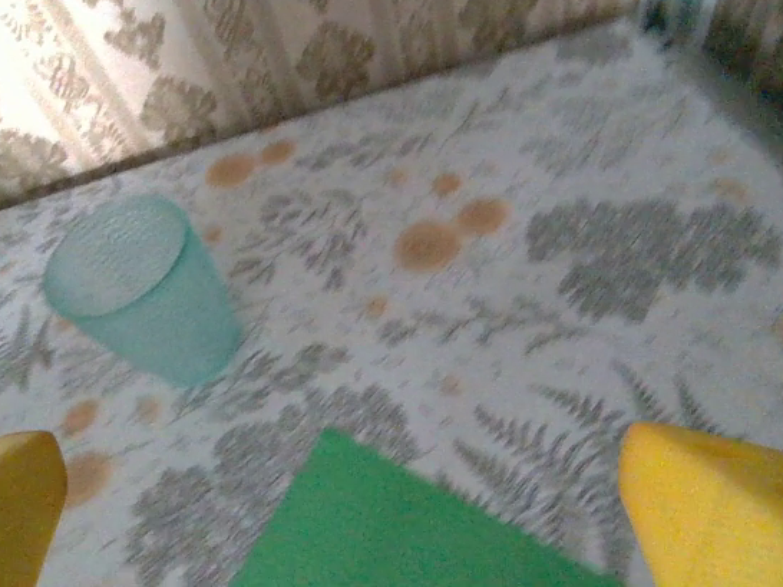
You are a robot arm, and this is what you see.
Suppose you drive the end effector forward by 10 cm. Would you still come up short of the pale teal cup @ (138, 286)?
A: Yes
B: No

A: Yes

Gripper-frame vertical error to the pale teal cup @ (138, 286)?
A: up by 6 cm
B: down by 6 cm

B: down by 6 cm

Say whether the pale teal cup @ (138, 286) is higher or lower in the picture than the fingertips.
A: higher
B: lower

A: higher

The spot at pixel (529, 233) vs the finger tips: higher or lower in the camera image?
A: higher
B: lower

A: higher

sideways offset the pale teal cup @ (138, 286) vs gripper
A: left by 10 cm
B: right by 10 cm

A: left by 10 cm

